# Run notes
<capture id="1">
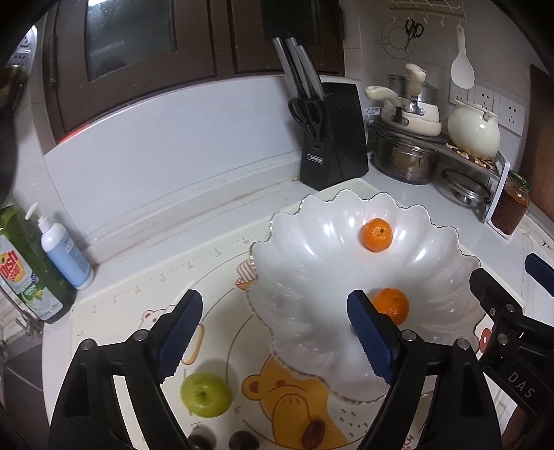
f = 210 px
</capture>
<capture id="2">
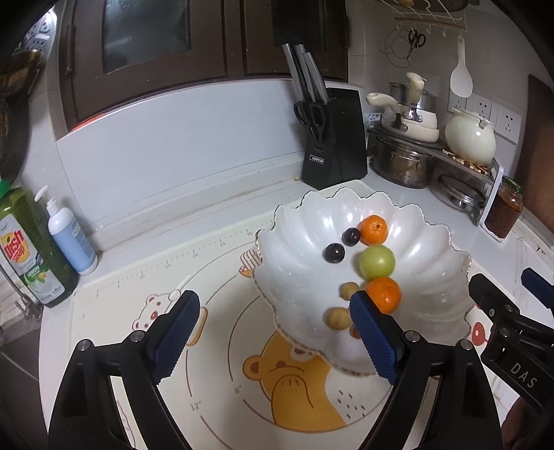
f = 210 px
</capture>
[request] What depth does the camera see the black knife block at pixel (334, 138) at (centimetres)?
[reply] Estimated at 38.7 cm.
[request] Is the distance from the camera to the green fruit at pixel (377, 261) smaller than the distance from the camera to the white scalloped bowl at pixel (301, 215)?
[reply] Yes.
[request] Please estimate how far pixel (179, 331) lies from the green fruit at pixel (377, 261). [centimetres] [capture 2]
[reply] ~23.6 cm
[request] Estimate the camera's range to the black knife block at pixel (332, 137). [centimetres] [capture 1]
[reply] The camera is 36.7 cm from the black knife block at pixel (332, 137).
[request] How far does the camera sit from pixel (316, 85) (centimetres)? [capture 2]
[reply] Maybe 31.1 cm.
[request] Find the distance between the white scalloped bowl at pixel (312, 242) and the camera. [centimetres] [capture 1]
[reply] The depth is 29.9 cm.
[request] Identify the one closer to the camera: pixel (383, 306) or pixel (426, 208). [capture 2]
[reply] pixel (383, 306)
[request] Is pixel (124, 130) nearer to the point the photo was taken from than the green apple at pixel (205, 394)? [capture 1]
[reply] No.
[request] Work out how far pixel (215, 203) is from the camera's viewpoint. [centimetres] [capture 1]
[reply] Depth: 42.6 cm.
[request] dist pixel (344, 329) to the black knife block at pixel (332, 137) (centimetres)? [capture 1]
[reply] My estimate is 33.2 cm.
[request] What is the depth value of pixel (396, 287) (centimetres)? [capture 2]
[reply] Approximately 21.0 cm.
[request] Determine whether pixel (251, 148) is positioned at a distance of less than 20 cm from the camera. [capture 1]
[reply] No.
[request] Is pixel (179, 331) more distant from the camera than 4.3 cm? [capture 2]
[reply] Yes.
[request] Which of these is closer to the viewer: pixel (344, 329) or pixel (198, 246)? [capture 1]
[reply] I'd say pixel (344, 329).
